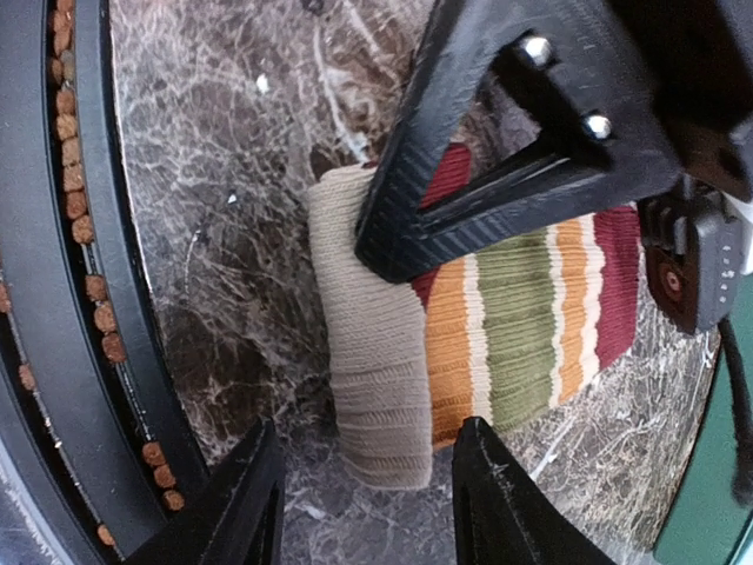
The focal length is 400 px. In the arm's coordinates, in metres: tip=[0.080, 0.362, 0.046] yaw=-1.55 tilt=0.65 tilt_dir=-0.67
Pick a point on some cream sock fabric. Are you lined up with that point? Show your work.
Cream sock fabric: at (374, 317)
Spot straight below the gripper: (333, 391)
Offset right in the image ≈ 0.010 m
Offset up in the image ≈ 0.020 m
Image right, in the arm's axes = (cos(yaw), sin(yaw)) = (cos(-1.55), sin(-1.55)) = (0.021, -1.000)
Image up, in the arm's axes = (-sin(yaw), cos(yaw)) = (1.000, 0.021)
Move = offset right × image right + offset up × image up = 0.010 × (0.021, -1.000) + 0.020 × (1.000, 0.021) = (0.020, -0.010) m
New position = tip + move = (0.080, 0.362) + (0.020, -0.010) = (0.100, 0.352) m
Distance to move = √(0.020² + (-0.010)²) = 0.022 m
Lined up (within 0.02 m)? 0.022 ≥ 0.02, so no
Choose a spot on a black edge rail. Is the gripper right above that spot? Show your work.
Black edge rail: at (115, 240)
Spot straight below the gripper: (333, 391)
Offset right in the image ≈ -0.053 m
Offset up in the image ≈ 0.040 m
Image right, in the arm's axes = (cos(yaw), sin(yaw)) = (cos(-1.55), sin(-1.55)) = (0.021, -1.000)
Image up, in the arm's axes = (-sin(yaw), cos(yaw)) = (1.000, 0.021)
Move = offset right × image right + offset up × image up = -0.053 × (0.021, -1.000) + 0.040 × (1.000, 0.021) = (0.039, 0.054) m
New position = tip + move = (0.080, 0.362) + (0.039, 0.054) = (0.119, 0.416) m
Distance to move = √(0.039² + 0.054²) = 0.067 m
Lined up (within 0.02 m)? 0.067 ≥ 0.02, so no
